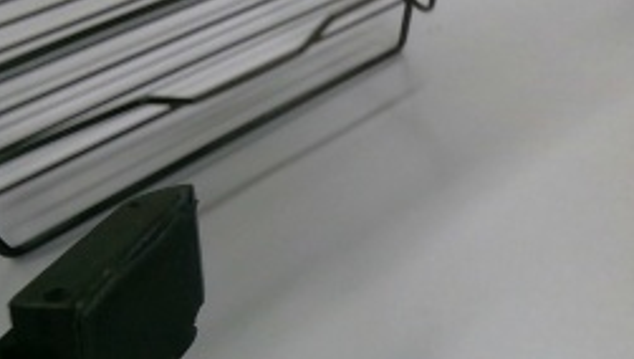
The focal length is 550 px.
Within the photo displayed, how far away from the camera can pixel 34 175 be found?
0.236 meters

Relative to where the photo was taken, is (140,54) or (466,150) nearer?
(466,150)

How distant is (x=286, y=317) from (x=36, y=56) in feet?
0.618

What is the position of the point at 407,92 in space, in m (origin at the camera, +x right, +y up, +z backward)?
(0.045, 0.042, -0.264)

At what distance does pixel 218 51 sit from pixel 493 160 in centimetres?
14.7

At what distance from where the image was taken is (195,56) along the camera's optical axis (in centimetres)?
28.1

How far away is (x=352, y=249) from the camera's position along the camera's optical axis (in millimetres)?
211

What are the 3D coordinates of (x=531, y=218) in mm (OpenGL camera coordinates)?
(88, -16, -217)

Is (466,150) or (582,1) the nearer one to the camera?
(466,150)

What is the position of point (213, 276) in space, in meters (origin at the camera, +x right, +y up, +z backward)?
(-0.037, -0.036, -0.205)

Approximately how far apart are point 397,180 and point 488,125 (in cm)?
5.6

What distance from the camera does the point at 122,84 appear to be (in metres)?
0.269

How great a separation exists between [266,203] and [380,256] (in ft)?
0.168

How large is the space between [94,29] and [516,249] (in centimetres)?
23.5

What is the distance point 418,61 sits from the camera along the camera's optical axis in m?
0.278

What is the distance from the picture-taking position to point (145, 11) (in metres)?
0.304

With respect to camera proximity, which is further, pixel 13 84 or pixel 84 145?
pixel 13 84

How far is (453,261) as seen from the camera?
0.675 ft

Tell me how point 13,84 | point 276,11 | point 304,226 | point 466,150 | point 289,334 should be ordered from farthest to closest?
point 276,11 > point 13,84 > point 466,150 > point 304,226 > point 289,334

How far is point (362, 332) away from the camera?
19.0cm

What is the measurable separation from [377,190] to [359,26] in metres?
0.111

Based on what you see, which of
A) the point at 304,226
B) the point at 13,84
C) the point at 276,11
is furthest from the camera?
the point at 276,11

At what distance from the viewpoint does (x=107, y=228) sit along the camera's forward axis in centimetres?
8.2
